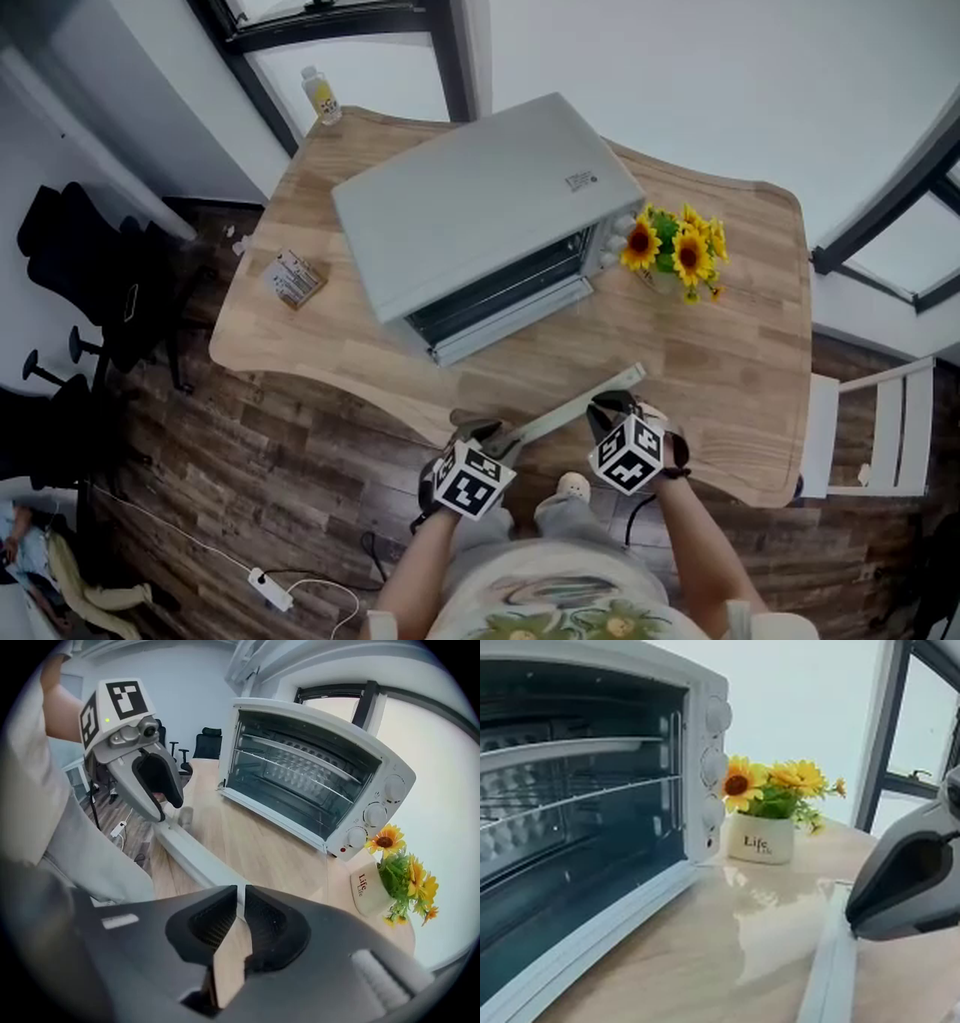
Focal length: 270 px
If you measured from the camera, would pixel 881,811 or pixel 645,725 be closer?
Pixel 645,725.
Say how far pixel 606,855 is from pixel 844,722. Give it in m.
1.30 m.
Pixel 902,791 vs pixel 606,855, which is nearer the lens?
Pixel 606,855.
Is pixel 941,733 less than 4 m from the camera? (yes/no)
Yes.
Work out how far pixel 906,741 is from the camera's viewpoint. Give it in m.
1.41 m.
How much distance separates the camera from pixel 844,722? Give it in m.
1.29 m.
